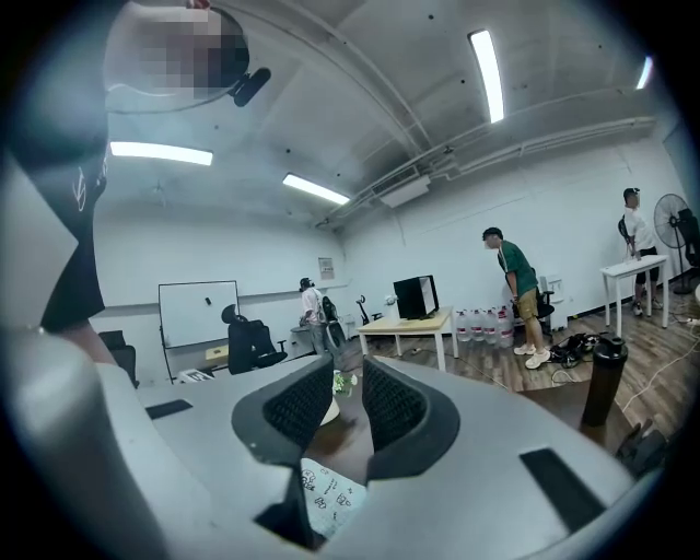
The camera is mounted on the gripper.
- the camera and pixel (429, 175) less than 3 ft apart? Reply YES or NO.
- NO
- In terms of distance to the camera, which is greater: pixel (290, 278) or pixel (462, 233)?
- pixel (290, 278)
- Tell me the distance between pixel (290, 278) and pixel (324, 255).
- 3.8 ft
- What's the distance from my viewpoint to pixel (324, 255)?
- 13.8 ft
